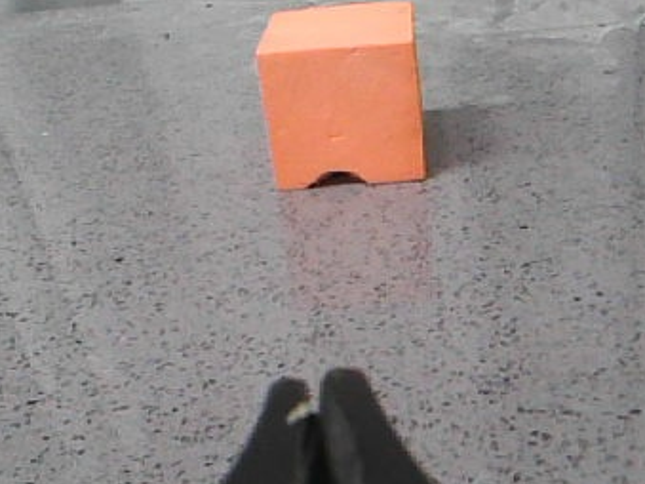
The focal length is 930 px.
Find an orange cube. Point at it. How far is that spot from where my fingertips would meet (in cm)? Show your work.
Where the fingertips would meet: at (332, 445), depth ≈ 11.7 cm
Orange cube: at (343, 92), depth ≈ 35.5 cm
Ahead = object depth - fingertip depth = 35.5 - 11.7 = 23.8 cm
Right of the fingertips ≈ 0.6 cm
Down from the fingertips ≈ -7.0 cm
Distance = √(ahead² + right² + down²) = √(23.8² + 0.6² + (-7.0)²) = 24.8 cm
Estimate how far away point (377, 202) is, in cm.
36.0
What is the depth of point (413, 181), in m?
0.373
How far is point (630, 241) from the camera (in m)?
0.311
